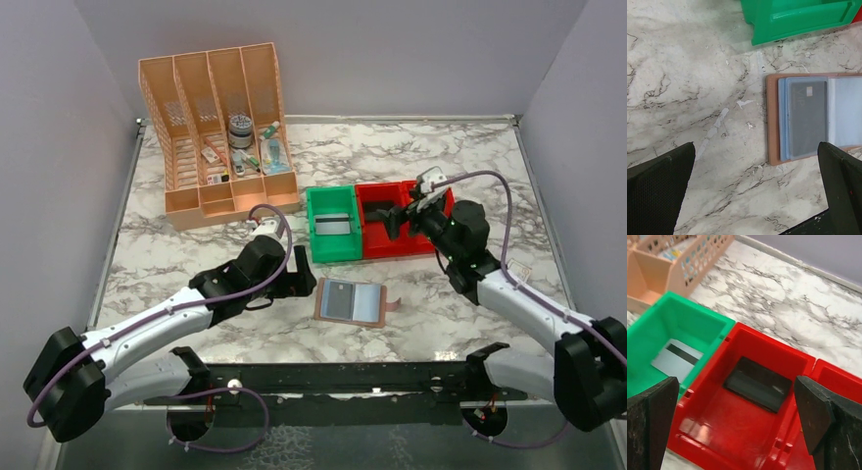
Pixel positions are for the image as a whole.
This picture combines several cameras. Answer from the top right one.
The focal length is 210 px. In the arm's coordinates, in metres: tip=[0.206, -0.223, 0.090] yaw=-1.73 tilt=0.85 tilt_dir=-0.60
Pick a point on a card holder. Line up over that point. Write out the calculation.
Card holder: pixel (851, 112)
Going straight down, the gripper lands at: (725, 128)
Error right in the picture ≈ 0.159 m
Error up in the picture ≈ 0.010 m
Picture right, in the arm's axes = (cos(yaw), sin(yaw)) = (cos(-1.73), sin(-1.73)) = (-0.159, -0.987)
Picture up, in the arm's axes = (-sin(yaw), cos(yaw)) = (0.987, -0.159)
Move = error right × picture right + error up × picture up = 0.159 × (-0.159, -0.987) + 0.010 × (0.987, -0.159) = (-0.015, -0.159) m
Target = tip + move = (0.206, -0.223) + (-0.015, -0.159) = (0.191, -0.382) m
Length of the move = √((-0.015)² + (-0.159)²) = 0.160 m
Already lined up (within 0.02 m)? 0.160 ≥ 0.02, so no
